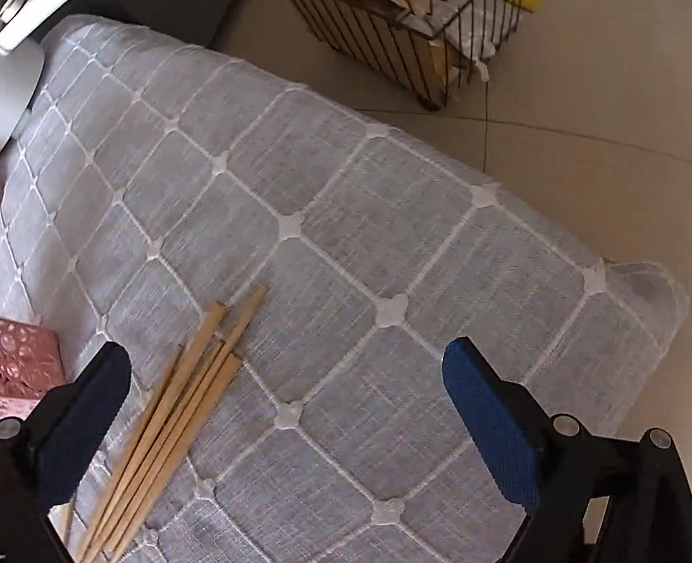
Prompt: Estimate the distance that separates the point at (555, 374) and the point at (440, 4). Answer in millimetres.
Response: Roughly 348 millimetres.

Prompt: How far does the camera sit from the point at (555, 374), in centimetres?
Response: I'd estimate 15.4 centimetres.

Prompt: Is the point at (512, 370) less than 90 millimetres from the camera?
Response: no

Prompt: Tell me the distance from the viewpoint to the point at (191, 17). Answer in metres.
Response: About 0.549 metres from the camera.

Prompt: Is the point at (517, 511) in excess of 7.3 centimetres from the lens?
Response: yes

